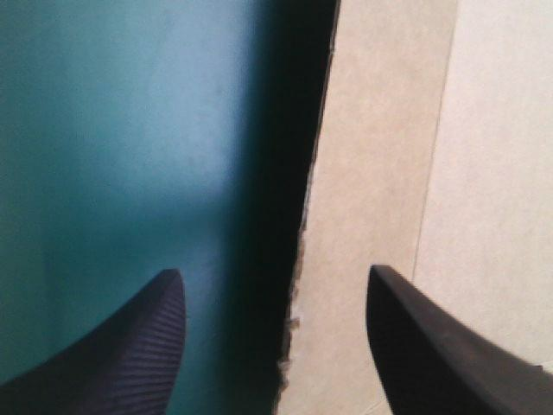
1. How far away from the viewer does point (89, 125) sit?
Roughly 6.0 in.
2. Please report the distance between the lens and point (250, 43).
6.7 in or so.
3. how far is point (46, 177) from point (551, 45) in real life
roughly 10.0 in
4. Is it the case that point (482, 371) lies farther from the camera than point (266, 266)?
No
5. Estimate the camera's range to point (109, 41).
The camera is 6.0 in from point (109, 41).
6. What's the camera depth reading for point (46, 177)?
I'd estimate 5.9 in.
